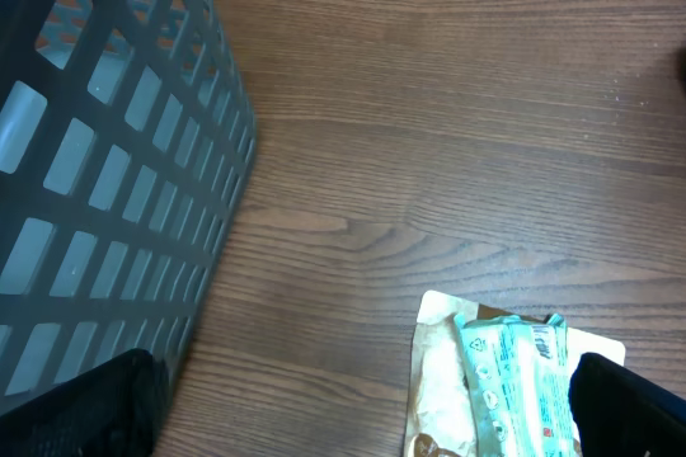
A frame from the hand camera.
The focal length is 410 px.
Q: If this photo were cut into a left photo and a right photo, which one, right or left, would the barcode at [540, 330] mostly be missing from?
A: left
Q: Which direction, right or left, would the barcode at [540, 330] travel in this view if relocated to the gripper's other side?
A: left
